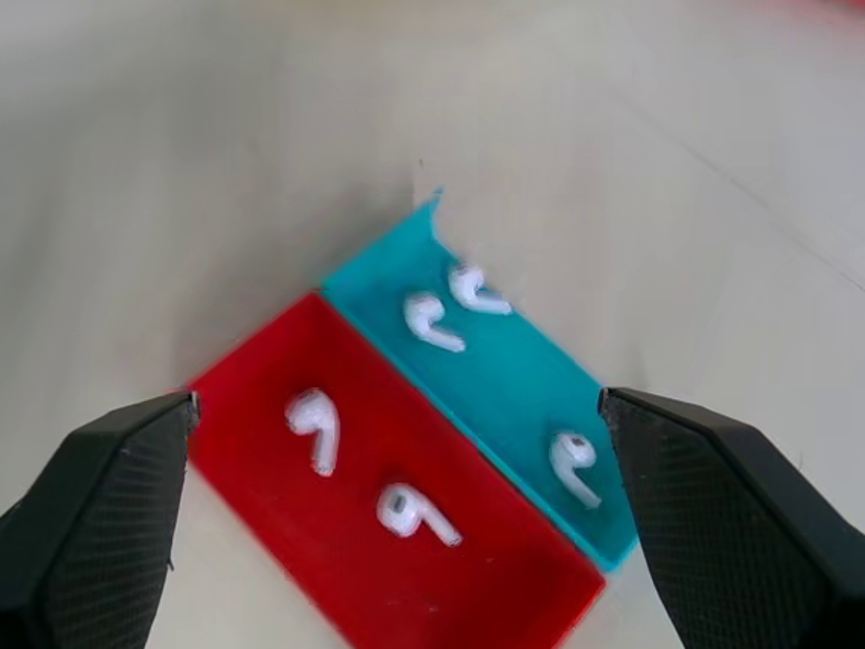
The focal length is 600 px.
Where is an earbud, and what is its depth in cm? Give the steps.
Position in the image: (312, 415)
Edge pixels: (299, 395), (336, 457)
Apparent span = sqrt((336 - 299)^2 + (457 - 395)^2) = 72 px
True span: about 2.8 cm
Distance from the camera = focal length * true span / apparent span = 600 * 2.8 / 72 = 23.3 cm
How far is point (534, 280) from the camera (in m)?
0.270
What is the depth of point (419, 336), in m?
0.248
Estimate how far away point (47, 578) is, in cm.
5.6
